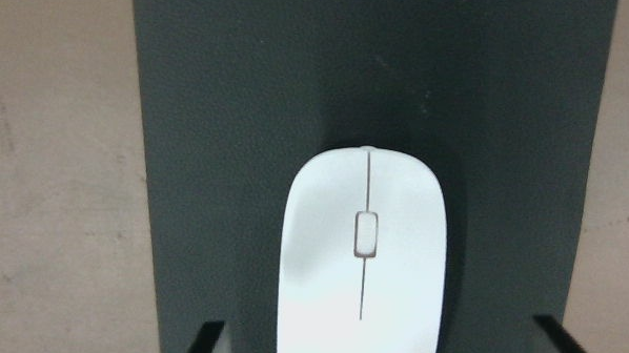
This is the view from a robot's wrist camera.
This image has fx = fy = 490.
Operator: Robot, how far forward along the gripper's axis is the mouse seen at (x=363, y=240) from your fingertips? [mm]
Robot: 15
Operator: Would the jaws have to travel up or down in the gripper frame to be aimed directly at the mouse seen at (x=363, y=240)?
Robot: up
